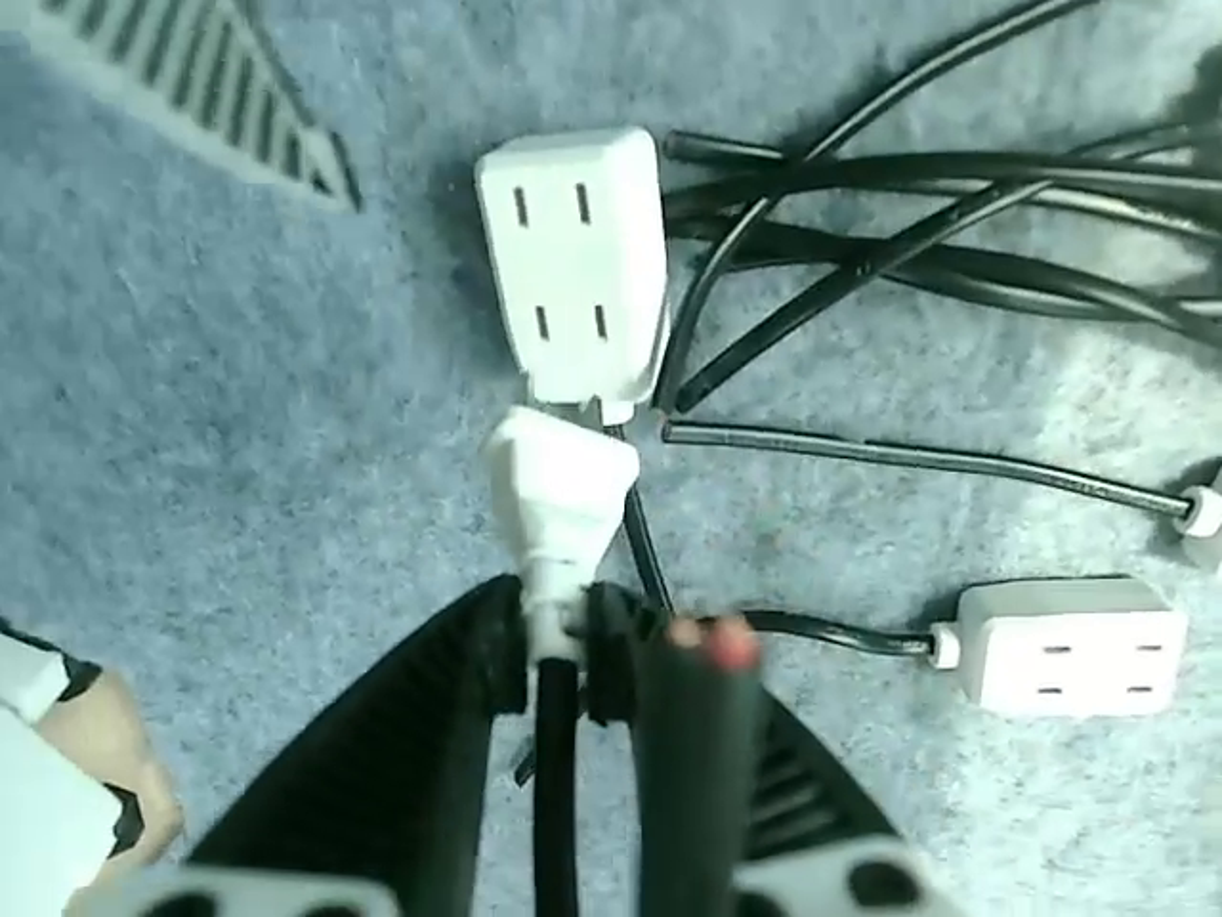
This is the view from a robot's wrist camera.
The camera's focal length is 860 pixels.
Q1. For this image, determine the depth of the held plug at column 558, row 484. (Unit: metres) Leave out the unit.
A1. 0.137

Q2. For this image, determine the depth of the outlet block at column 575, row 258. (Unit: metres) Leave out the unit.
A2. 0.155

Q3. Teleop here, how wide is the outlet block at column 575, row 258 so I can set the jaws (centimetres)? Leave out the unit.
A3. 3.2

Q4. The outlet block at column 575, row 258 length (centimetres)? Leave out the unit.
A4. 5.0

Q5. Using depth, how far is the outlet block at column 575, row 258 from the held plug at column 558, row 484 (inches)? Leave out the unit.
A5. 1.7

